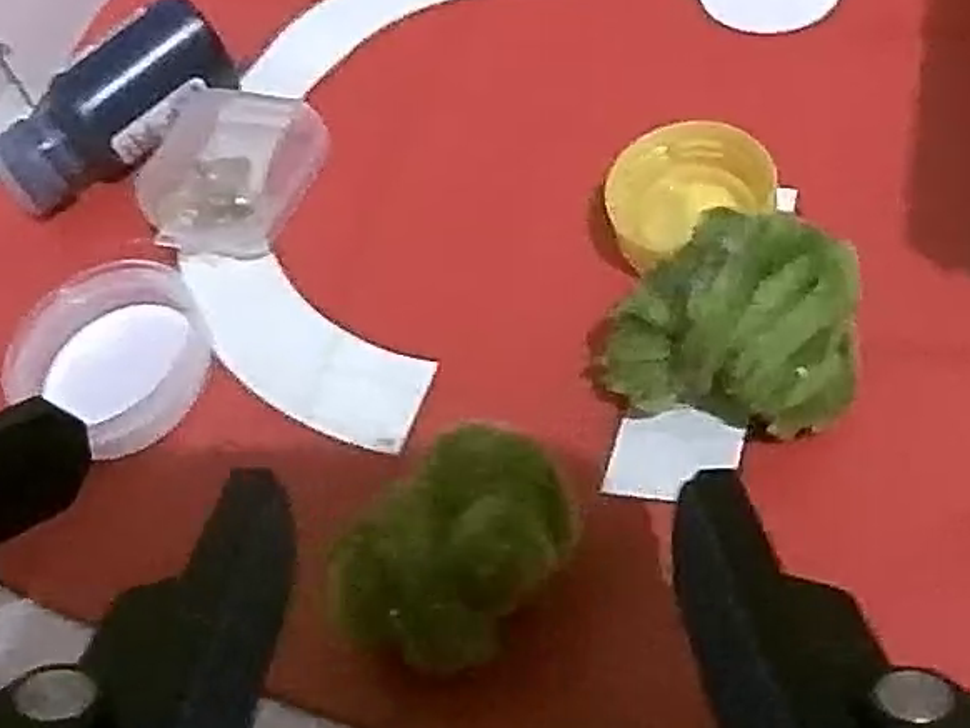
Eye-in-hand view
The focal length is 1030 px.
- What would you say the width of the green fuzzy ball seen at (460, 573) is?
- Looks like 2.5 cm.
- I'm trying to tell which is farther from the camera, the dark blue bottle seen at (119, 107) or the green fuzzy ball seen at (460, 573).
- The dark blue bottle, it's more distant.
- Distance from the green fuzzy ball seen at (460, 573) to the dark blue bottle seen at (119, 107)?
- roughly 13.5 cm
